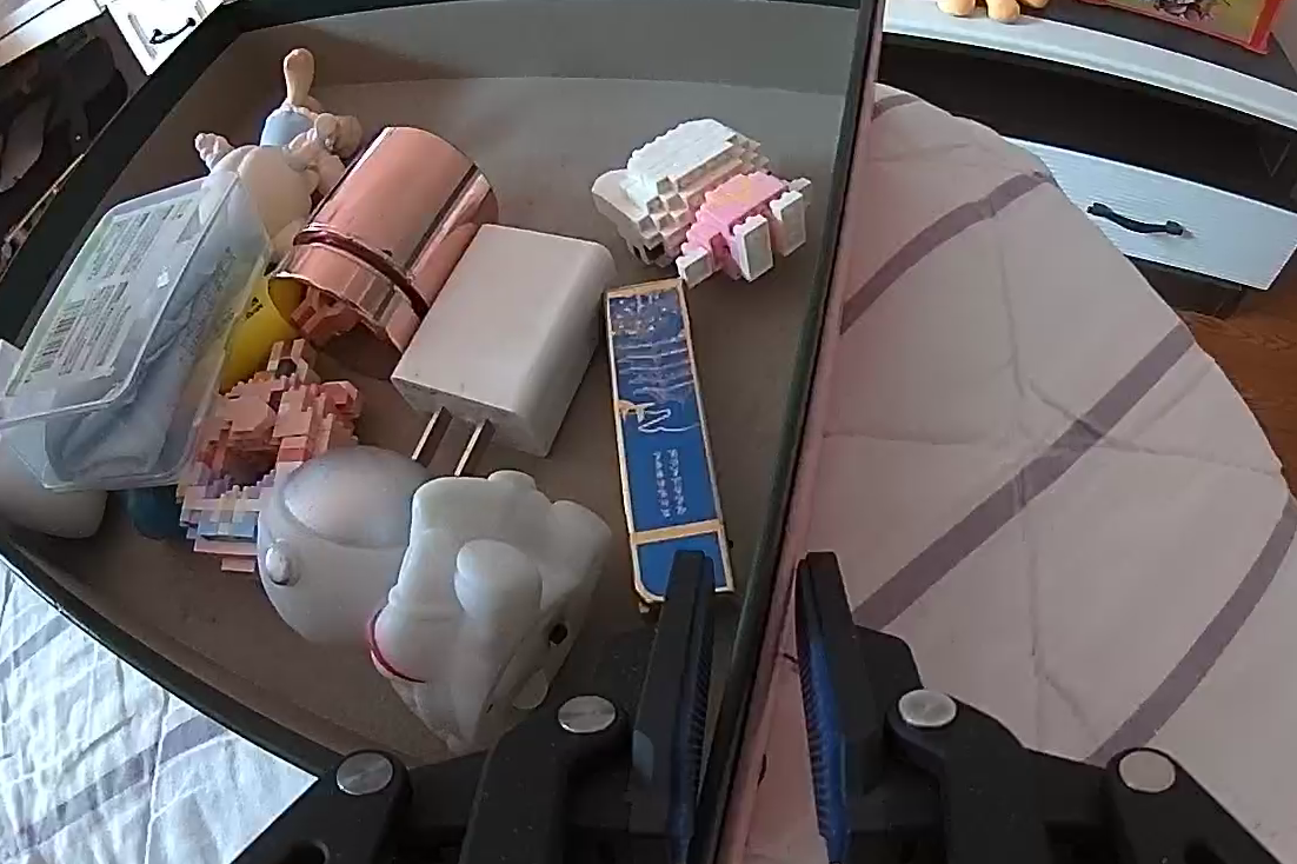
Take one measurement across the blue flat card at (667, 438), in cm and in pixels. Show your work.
True size ≈ 1.9 cm
Endpoints: (617, 445), (707, 434)
Size in the image = √((707 - 617)² + (445 - 434)²) = 91 px
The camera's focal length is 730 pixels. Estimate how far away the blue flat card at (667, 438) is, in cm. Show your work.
Depth = focal length · true size / size in the image = 730 · 1.9 / 91 = 15.2 cm
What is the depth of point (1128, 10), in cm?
82.8
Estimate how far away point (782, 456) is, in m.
0.107
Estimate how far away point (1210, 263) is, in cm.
96.2
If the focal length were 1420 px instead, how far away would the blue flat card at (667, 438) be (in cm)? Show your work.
Depth = focal length · true size / size in the image = 1420 · 1.9 / 91 = 29.6 cm
